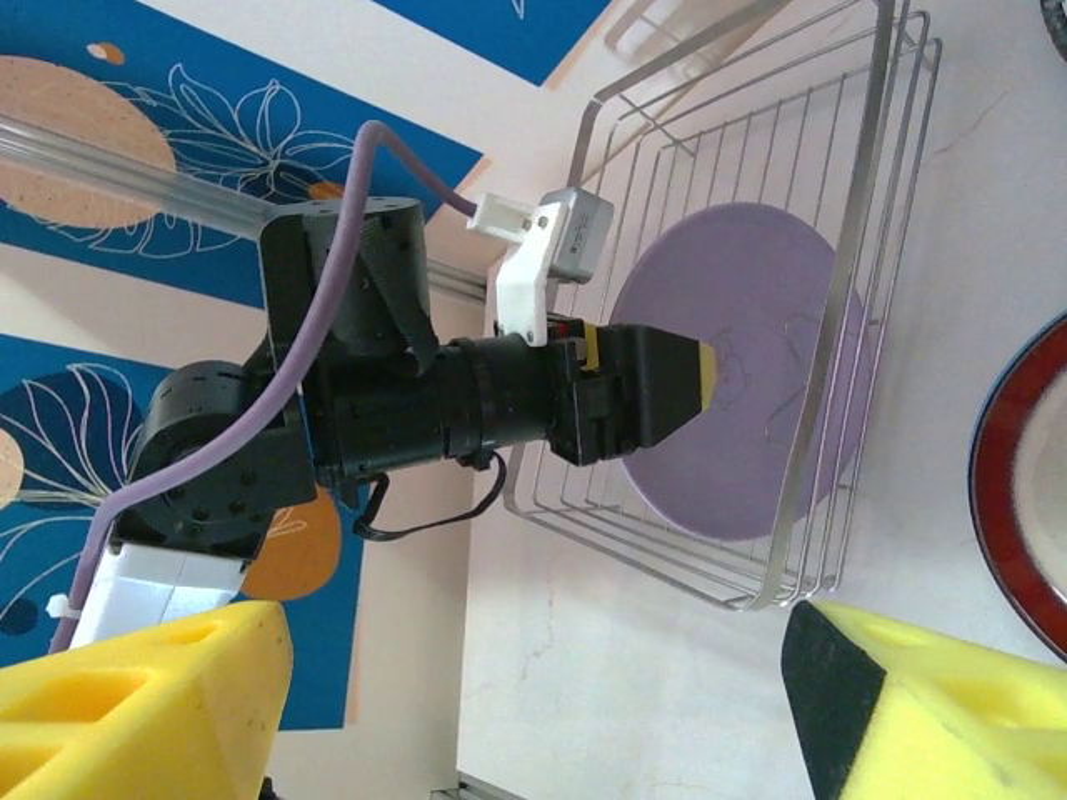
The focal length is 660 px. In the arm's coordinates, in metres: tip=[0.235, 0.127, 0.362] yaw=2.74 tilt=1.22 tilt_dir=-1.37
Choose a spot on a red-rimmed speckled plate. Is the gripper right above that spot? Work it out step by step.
Red-rimmed speckled plate: at (1021, 440)
Where the gripper would land: right of the image
Gap right in the image ≈ -0.049 m
Gap up in the image ≈ 0.113 m
Image right, in the arm's axes = (cos(yaw), sin(yaw)) = (cos(2.74), sin(2.74)) = (-0.920, 0.391)
Image up, in the arm's axes = (-sin(yaw), cos(yaw)) = (-0.391, -0.920)
Move = gap right · image right + gap up · image up = -0.049 · (-0.920, 0.391) + 0.113 · (-0.391, -0.920) = (0.001, -0.123) m
New position = tip + move = (0.235, 0.127) + (0.001, -0.123) = (0.236, 0.004) m
Length of the move = √(0.001² + (-0.123)²) = 0.123 m
Lined up (within 0.02 m)? 0.123 ≥ 0.02, so no
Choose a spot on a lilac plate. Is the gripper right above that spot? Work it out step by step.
Lilac plate: at (736, 279)
Where the gripper would land: right of the image
Gap right in the image ≈ -0.110 m
Gap up in the image ≈ 0.199 m
Image right, in the arm's axes = (cos(yaw), sin(yaw)) = (cos(2.74), sin(2.74)) = (-0.920, 0.391)
Image up, in the arm's axes = (-sin(yaw), cos(yaw)) = (-0.391, -0.920)
Move = gap right · image right + gap up · image up = -0.110 · (-0.920, 0.391) + 0.199 · (-0.391, -0.920) = (0.023, -0.226) m
New position = tip + move = (0.235, 0.127) + (0.023, -0.226) = (0.258, -0.099) m
Length of the move = √(0.023² + (-0.226)²) = 0.227 m
Lined up (within 0.02 m)? 0.227 ≥ 0.02, so no
